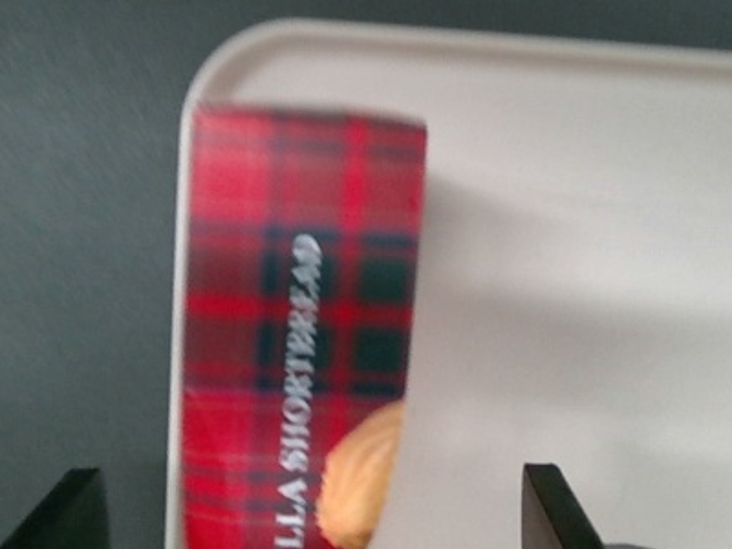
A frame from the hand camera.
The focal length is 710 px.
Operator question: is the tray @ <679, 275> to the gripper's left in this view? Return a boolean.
false
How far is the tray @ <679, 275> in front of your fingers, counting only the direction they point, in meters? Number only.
0.076
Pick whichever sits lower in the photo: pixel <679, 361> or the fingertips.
the fingertips
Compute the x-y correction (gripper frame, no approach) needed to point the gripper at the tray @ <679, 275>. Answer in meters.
0.118 right; 0.030 up
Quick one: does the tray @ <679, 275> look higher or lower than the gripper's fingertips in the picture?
higher
